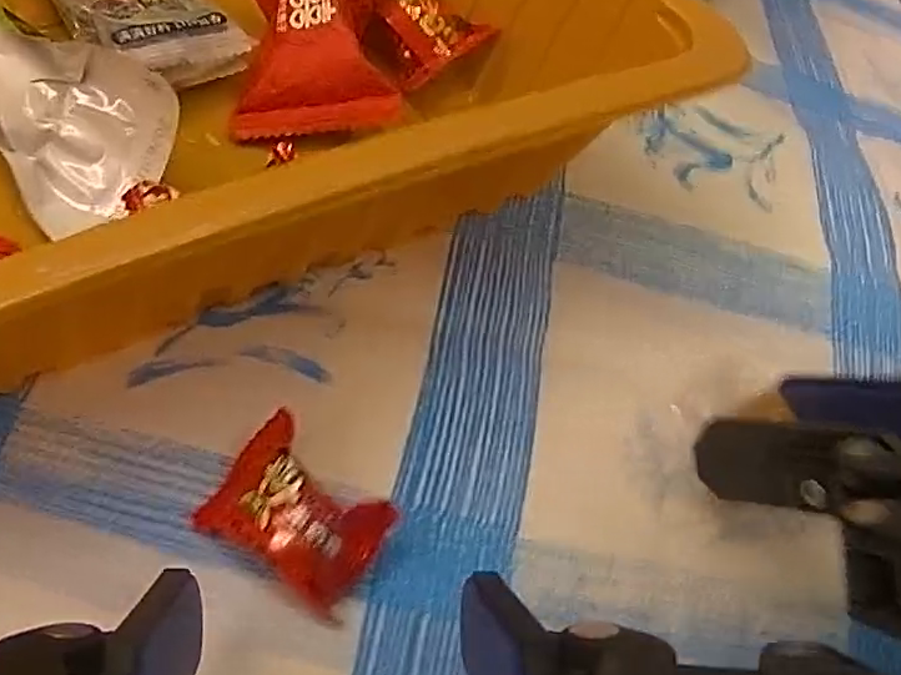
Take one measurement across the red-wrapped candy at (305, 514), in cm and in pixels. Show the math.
True size ≈ 3.7 cm
Endpoints: (232, 462), (373, 563)
Size in pixels = √((373 − 232)² + (563 − 462)²) = 173 px
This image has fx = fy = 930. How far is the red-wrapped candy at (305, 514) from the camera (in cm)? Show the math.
Depth = focal length × true size ÷ size in pixels = 930 × 3.7 ÷ 173 = 19.9 cm
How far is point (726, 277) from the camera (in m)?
0.255
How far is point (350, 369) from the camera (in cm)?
22.3
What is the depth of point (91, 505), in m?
0.195
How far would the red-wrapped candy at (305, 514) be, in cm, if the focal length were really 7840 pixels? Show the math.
Depth = focal length × true size ÷ size in pixels = 7840 × 3.7 ÷ 173 = 167.7 cm
